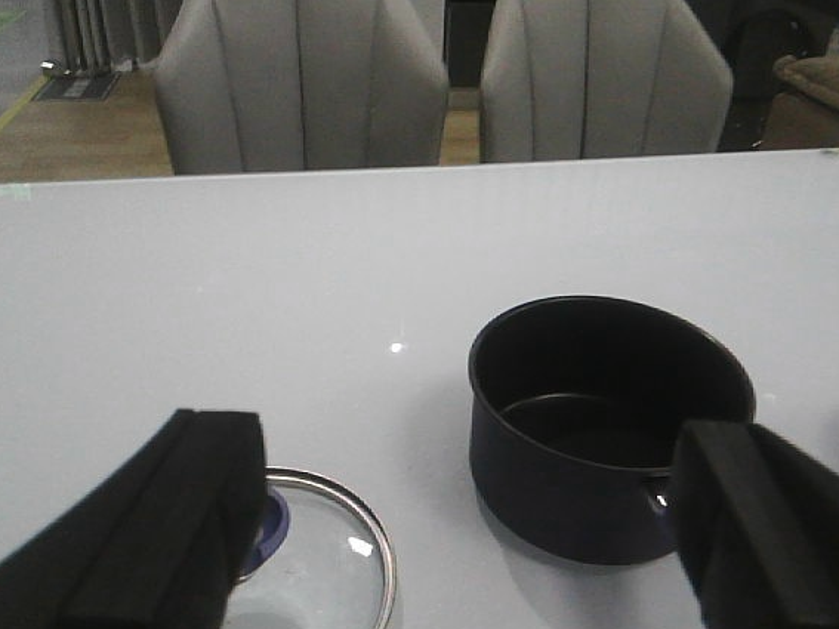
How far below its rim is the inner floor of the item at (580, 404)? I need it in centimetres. 8.6
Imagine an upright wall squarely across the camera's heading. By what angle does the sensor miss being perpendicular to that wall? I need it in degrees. 57
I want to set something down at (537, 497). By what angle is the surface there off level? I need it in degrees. 84
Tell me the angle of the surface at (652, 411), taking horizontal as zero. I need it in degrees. 80
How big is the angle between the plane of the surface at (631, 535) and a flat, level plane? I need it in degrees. 82
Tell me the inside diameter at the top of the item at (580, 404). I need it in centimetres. 15.2
